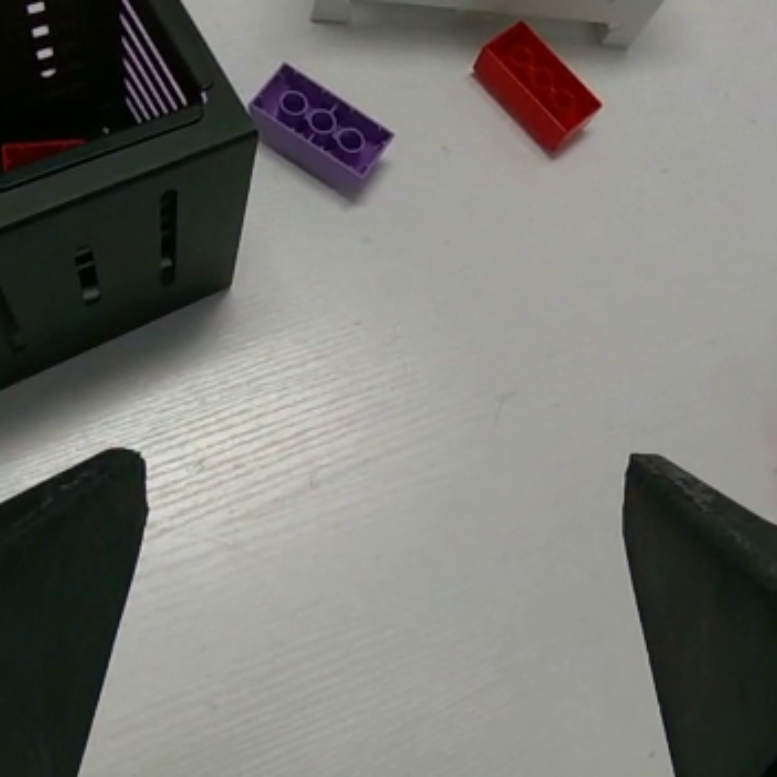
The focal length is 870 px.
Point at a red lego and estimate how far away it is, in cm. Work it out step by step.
Location: (527, 78)
Opposite edges: (509, 112), (560, 61)
Size in pixels = sqrt((560 - 509)^2 + (112 - 61)^2) = 72 px
Real size: about 4.0 cm
Distance = focal length * real size / size in pixels = 870 * 4.0 / 72 = 48.3 cm
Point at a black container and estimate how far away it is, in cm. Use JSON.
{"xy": [25, 23], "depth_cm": 31.2}
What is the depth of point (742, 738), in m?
0.094
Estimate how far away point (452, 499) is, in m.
0.396
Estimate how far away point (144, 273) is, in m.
0.332
